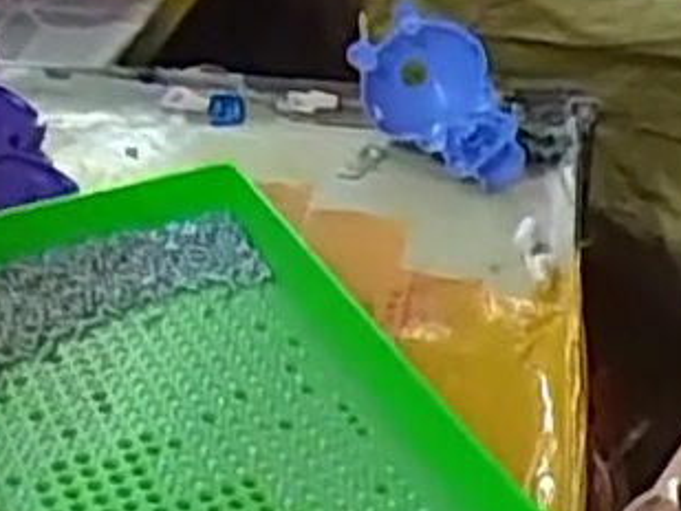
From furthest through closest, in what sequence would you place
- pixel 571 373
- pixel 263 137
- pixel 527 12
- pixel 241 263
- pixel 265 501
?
pixel 527 12 > pixel 263 137 > pixel 241 263 > pixel 571 373 > pixel 265 501

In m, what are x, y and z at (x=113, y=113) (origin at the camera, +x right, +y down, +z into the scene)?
(-0.108, -0.068, 0.655)

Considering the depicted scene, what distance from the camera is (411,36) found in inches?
25.01

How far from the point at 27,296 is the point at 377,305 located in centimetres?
13.0

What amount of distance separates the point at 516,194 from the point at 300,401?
0.183 m

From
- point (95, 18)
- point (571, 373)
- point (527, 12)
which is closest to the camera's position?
point (571, 373)

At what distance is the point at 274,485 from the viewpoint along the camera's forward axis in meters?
0.415

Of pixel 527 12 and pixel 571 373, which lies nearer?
pixel 571 373

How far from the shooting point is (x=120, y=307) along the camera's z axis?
1.629ft

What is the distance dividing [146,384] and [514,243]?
6.89 inches

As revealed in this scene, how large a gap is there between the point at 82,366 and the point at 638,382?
320 millimetres

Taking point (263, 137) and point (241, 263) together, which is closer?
point (241, 263)

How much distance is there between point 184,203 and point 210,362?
8.2 centimetres

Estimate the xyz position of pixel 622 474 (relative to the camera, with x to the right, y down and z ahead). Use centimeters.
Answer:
(15.0, 11.7, 69.8)

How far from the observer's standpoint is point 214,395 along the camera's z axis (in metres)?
0.452

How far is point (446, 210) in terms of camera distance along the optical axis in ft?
1.923

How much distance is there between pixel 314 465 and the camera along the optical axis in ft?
1.385

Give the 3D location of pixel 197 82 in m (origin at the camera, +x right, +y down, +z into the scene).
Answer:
(-0.069, -0.084, 0.657)

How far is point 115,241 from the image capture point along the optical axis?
0.522 meters

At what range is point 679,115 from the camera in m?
0.680

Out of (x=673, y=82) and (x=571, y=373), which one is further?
(x=673, y=82)

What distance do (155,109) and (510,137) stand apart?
0.578 feet

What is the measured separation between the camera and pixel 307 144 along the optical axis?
24.91 inches
